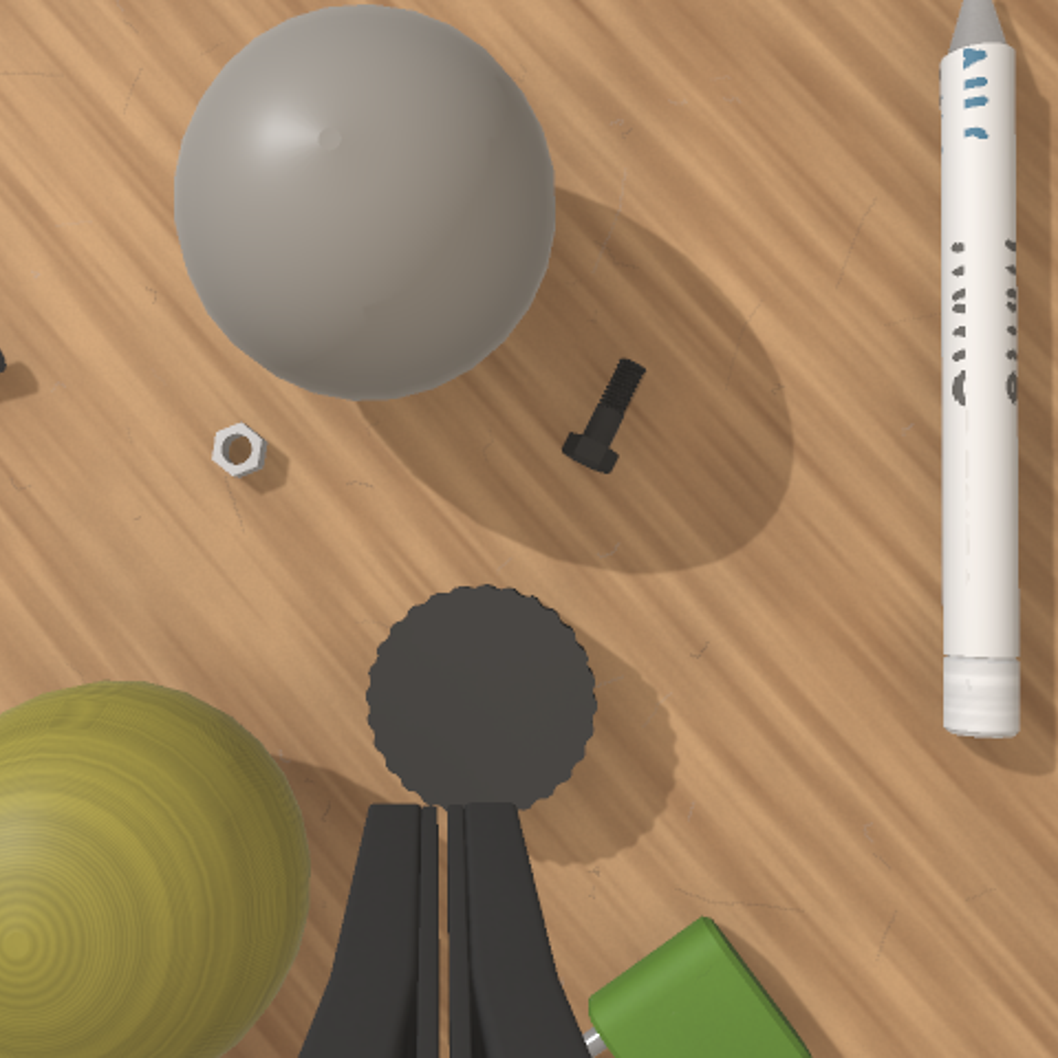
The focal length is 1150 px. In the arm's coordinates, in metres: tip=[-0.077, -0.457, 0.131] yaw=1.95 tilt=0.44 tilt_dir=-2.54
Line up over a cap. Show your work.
Cap: pixel (481, 699)
Spot straight below the gripper: (490, 763)
Error right in the picture: about -0.002 m
Error up in the picture: about 0.012 m
Picture right, in the arm's axes = (cos(yaw), sin(yaw)) = (cos(1.95), sin(1.95)) = (-0.370, 0.929)
Picture up, in the arm's axes = (-sin(yaw), cos(yaw)) = (-0.929, -0.370)
Move = error right * picture right + error up * picture up = -0.002 * (-0.370, 0.929) + 0.012 * (-0.929, -0.370) = (-0.010, -0.006) m
Target = tip + move = (-0.077, -0.457) + (-0.010, -0.006) = (-0.087, -0.463) m
Distance to move = sqrt((-0.010)^2 + (-0.006)^2) = 0.012 m
Lined up to begin with (within 0.02 m)? 0.012 < 0.02, so yes
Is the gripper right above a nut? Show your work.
Nut: pixel (225, 444)
Spot straight below the gripper: (490, 763)
Error right in the picture: about -0.054 m
Error up in the picture: about 0.061 m
Picture right, in the arm's axes = (cos(yaw), sin(yaw)) = (cos(1.95), sin(1.95)) = (-0.370, 0.929)
Picture up, in the arm's axes = (-sin(yaw), cos(yaw)) = (-0.929, -0.370)
Move = error right * picture right + error up * picture up = -0.054 * (-0.370, 0.929) + 0.061 * (-0.929, -0.370) = (-0.037, -0.073) m
Target = tip + move = (-0.077, -0.457) + (-0.037, -0.073) = (-0.114, -0.530) m
Distance to move = sqrt((-0.037)^2 + (-0.073)^2) = 0.082 m
Lined up (within 0.02 m)? 0.082 >= 0.02, so no
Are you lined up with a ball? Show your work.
Ball: pixel (100, 880)
Spot straight below the gripper: (490, 763)
Error right in the picture: about -0.055 m
Error up in the picture: about -0.010 m
Picture right, in the arm's axes = (cos(yaw), sin(yaw)) = (cos(1.95), sin(1.95)) = (-0.370, 0.929)
Picture up, in the arm's axes = (-sin(yaw), cos(yaw)) = (-0.929, -0.370)
Move = error right * picture right + error up * picture up = -0.055 * (-0.370, 0.929) + (-0.010) * (-0.929, -0.370) = (0.030, -0.047) m
Target = tip + move = (-0.077, -0.457) + (0.030, -0.047) = (-0.047, -0.504) m
Distance to move = sqrt(0.030^2 + (-0.047)^2) = 0.056 m
Lined up (within 0.02 m)? 0.056 >= 0.02, so no
